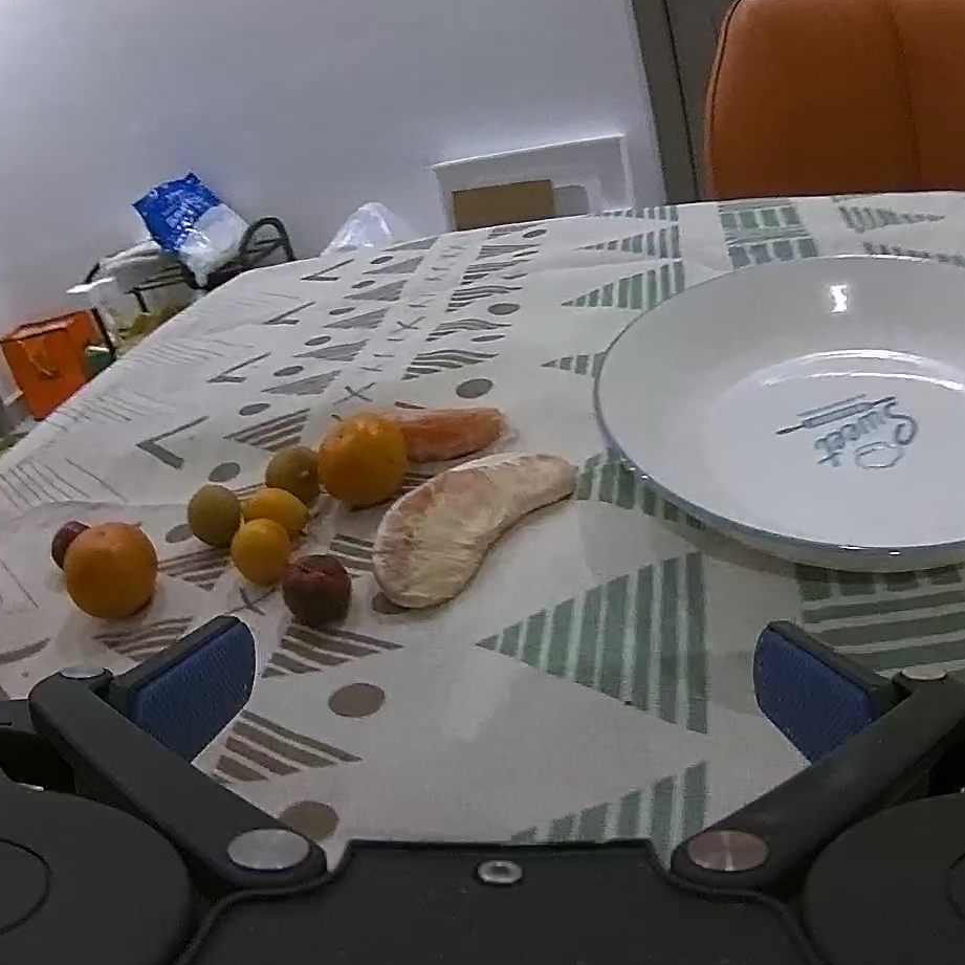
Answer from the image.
Prompt: If you stood beside the camera facing the same way as the lens, which side is the white shallow bowl near [835, 410] on, right or left? Answer in JSON.
Response: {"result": "right"}

Prompt: To centre the orange near [108, 561] in the frame, would a right or left pan of the camera help? Answer in JSON.
Response: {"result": "left"}

Prompt: If a strip of tape covers one side edge of the picture far enough to hide the peeled pomelo segment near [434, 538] but not the orange near [108, 561], which edge is it on: right or left? Answer in JSON.
Response: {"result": "right"}

Prompt: Would taping a card over the left half of the image leave the white shallow bowl near [835, 410] mostly uncovered? Answer in JSON.
Response: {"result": "yes"}

